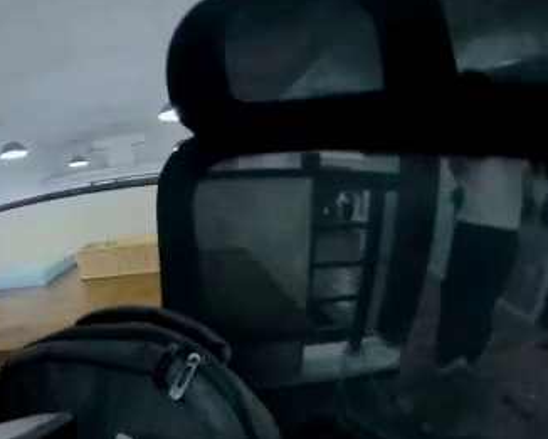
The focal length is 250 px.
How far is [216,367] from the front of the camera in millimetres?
163

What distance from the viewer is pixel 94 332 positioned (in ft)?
0.54

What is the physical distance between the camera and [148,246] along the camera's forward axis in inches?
24.88

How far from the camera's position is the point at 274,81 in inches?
8.21

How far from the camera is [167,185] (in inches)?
11.34

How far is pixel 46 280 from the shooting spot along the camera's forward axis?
0.54m

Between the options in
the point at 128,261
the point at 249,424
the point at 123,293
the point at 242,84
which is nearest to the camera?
the point at 249,424

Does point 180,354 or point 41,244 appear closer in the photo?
point 180,354

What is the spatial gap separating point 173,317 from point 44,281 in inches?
26.79

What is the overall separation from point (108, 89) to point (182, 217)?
5.49 metres

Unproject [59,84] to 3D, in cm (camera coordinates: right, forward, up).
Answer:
(-340.6, 334.6, 262.2)

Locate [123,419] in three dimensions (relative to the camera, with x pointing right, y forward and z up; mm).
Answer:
(-124, 147, -171)

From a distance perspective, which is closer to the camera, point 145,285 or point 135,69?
point 145,285

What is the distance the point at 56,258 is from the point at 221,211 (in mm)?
845

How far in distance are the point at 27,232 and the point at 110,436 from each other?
3.210 feet

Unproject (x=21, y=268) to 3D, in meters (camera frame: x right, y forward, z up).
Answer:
(-0.852, 0.582, -0.114)

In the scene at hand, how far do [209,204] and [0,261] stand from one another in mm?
1093

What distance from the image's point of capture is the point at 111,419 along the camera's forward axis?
0.14 m

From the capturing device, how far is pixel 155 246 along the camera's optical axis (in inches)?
25.10

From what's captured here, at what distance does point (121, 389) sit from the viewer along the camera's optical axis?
0.509 feet

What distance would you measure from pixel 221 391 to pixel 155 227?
80.4 centimetres

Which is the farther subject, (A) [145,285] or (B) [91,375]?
(A) [145,285]

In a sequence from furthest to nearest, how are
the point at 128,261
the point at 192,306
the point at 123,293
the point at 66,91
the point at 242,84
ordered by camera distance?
1. the point at 66,91
2. the point at 128,261
3. the point at 123,293
4. the point at 192,306
5. the point at 242,84
